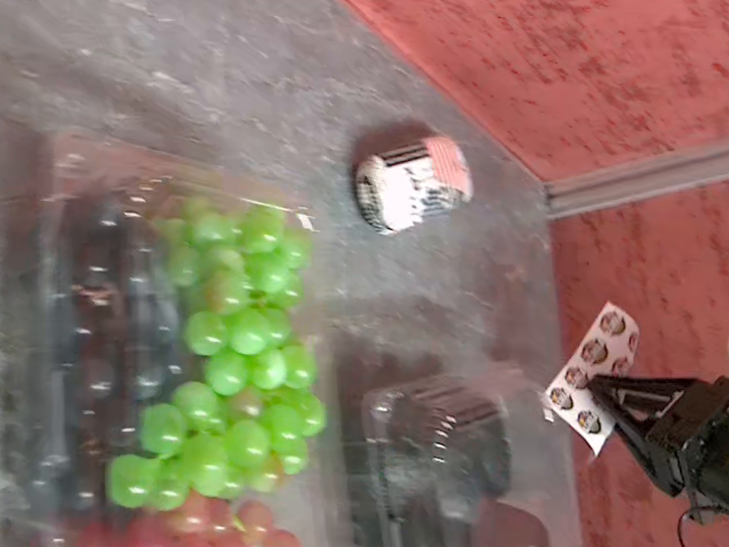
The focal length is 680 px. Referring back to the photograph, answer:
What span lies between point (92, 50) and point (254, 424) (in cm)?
20.9

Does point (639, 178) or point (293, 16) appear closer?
point (293, 16)

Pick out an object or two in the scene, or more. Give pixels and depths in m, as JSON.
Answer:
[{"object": "green grape box", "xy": [167, 402], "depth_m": 0.267}, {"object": "sheet", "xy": [584, 365], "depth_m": 0.656}]

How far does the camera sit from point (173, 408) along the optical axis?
0.265 metres

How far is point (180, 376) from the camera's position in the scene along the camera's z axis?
0.275m

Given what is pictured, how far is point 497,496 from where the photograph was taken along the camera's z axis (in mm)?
541

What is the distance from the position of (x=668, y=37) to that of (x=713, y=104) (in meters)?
0.146

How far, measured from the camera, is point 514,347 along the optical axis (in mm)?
756

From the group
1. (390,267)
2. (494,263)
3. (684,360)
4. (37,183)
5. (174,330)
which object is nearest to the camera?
(174,330)

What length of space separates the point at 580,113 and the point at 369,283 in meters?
0.402

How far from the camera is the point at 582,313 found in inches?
38.10

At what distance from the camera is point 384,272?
1.866ft

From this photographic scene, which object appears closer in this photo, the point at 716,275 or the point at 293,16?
the point at 293,16

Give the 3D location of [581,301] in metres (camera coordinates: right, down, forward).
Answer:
(0.259, 0.029, 0.973)

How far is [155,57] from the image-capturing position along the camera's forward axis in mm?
387

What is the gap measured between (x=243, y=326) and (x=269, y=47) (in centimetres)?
26.2

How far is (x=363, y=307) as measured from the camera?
21.07 inches

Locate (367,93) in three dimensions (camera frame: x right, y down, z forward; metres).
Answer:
(-0.002, -0.146, 0.595)
